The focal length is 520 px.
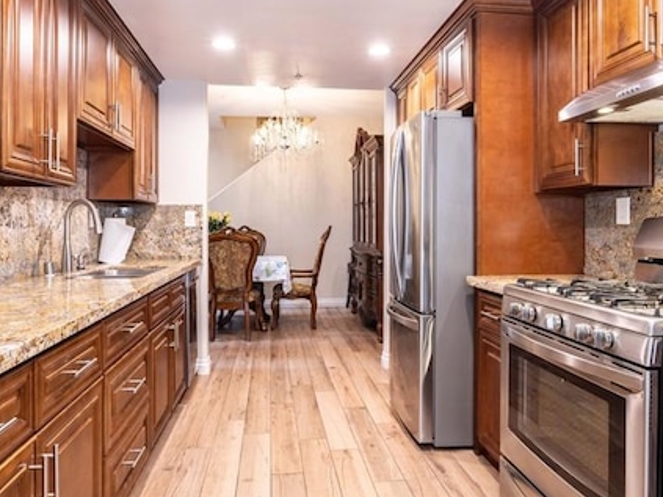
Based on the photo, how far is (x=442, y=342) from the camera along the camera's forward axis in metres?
2.70

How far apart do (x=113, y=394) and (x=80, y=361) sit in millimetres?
414

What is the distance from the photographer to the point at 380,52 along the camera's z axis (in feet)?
11.2

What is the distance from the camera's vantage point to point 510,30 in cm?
267

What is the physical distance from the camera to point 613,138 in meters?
2.30

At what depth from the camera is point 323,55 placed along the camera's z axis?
11.4 feet

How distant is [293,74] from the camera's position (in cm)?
392

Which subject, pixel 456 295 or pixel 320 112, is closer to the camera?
pixel 456 295

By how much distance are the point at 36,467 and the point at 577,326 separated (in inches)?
61.9

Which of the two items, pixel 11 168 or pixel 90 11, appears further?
pixel 90 11

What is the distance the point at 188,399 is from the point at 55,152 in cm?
200

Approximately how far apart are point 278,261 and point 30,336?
4376mm

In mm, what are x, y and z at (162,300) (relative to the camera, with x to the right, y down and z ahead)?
(-901, 273, 2734)

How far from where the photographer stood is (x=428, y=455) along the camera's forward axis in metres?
2.68

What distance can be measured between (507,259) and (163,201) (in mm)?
2678

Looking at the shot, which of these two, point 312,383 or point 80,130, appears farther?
point 312,383

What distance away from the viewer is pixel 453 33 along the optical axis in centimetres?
289

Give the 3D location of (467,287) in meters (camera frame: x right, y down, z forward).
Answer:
(0.71, 0.20, 2.71)

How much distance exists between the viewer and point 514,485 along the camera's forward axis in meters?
2.04

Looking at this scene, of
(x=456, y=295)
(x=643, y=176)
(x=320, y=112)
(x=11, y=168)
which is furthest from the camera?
(x=320, y=112)

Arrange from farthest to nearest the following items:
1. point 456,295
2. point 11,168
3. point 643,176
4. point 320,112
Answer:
point 320,112 > point 456,295 > point 643,176 > point 11,168

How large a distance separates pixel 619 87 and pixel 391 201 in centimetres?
149

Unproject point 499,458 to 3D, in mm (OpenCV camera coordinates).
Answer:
(754, 943, 2361)
